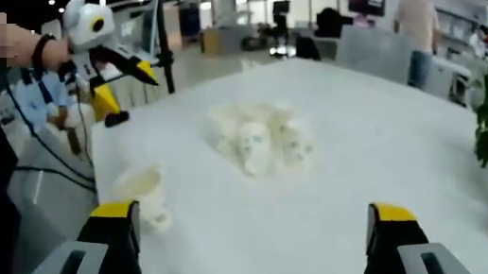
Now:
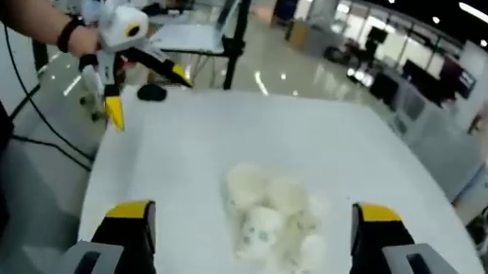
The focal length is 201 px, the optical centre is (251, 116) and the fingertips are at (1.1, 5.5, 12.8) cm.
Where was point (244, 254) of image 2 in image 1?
[248, 163]
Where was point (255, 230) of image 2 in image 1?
[250, 138]
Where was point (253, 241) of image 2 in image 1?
[252, 146]
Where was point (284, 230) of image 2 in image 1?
[270, 131]
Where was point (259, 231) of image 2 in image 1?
[253, 137]
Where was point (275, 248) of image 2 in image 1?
[273, 147]
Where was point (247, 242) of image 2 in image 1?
[248, 150]
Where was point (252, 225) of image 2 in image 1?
[247, 137]
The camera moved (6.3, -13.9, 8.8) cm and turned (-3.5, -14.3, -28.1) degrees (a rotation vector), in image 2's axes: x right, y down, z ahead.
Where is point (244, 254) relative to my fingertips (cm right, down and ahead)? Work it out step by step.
Match in image 1: (248, 163)
Lens distortion: too large to triangulate
Depth by eye ≈ 26.7 cm
Right of the camera ≈ -1.2 cm
Down from the camera ≈ 22.1 cm
From the fingertips = (right, down, depth) - fingertips = (-1.2, 22.1, 26.7) - (1.1, 5.5, 12.8) = (-2.3, 16.6, 13.9) cm
Would the fingertips close on that exact spot? no
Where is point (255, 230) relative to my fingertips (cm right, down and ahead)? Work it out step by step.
Match in image 1: (250, 138)
Lens distortion: too large to triangulate
Depth by eye ≈ 27.9 cm
Right of the camera ≈ 0.6 cm
Down from the camera ≈ 17.8 cm
From the fingertips = (right, down, depth) - fingertips = (0.6, 17.8, 27.9) - (1.1, 5.5, 12.8) = (-0.5, 12.3, 15.1) cm
Would the fingertips close on that exact spot? no
